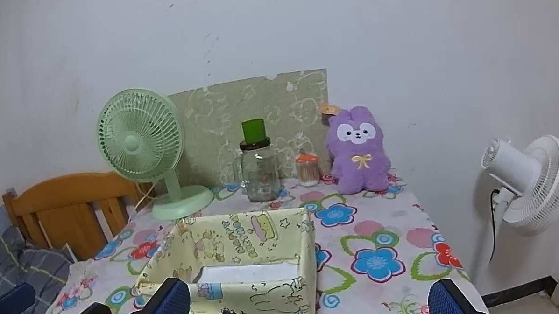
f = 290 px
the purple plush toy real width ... 0.123 m
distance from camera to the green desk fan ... 0.501 m
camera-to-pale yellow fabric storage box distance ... 0.401 m
